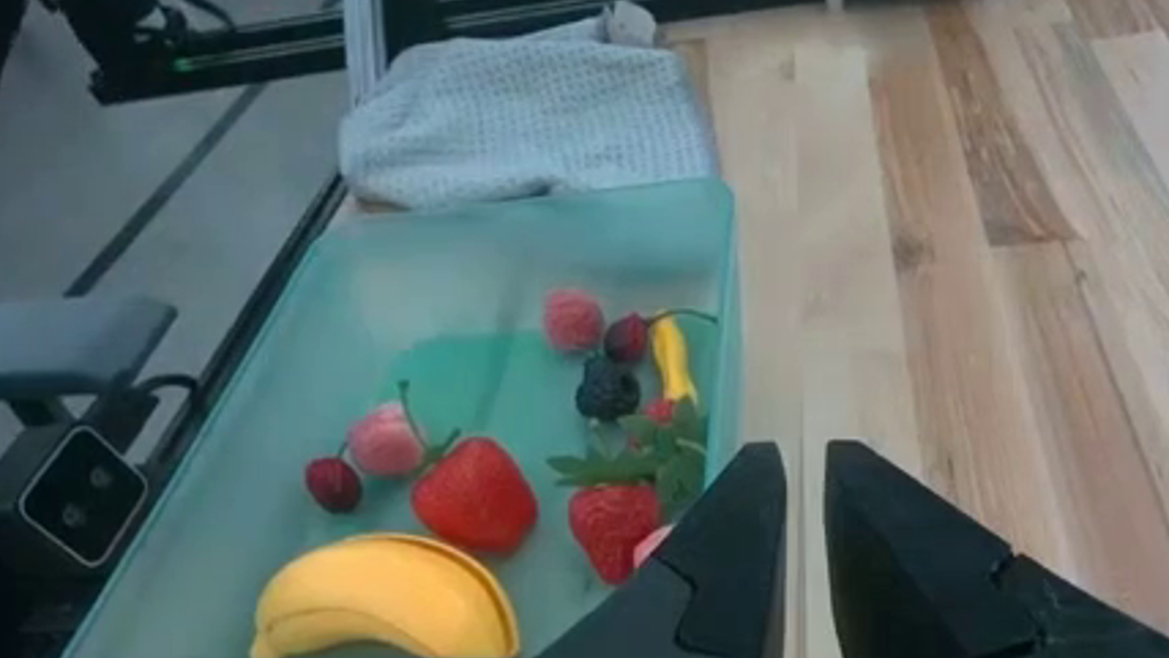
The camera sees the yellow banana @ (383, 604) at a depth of 287 millimetres.
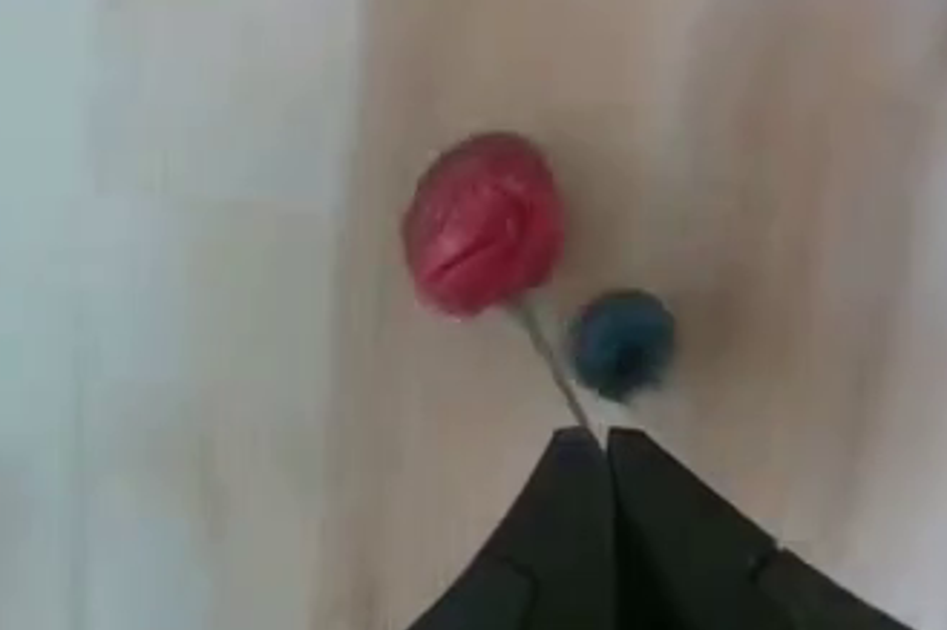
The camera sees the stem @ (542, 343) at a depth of 133 millimetres.
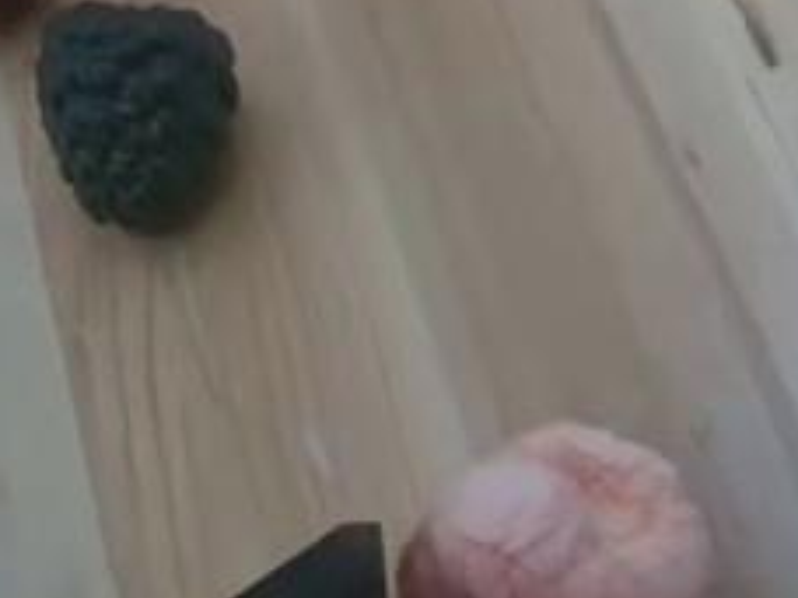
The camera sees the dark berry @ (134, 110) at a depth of 130 millimetres.
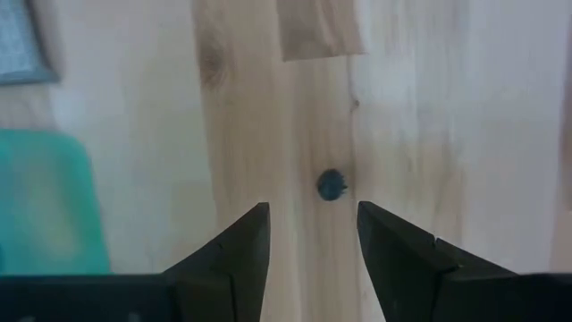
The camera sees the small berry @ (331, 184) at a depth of 153 millimetres.
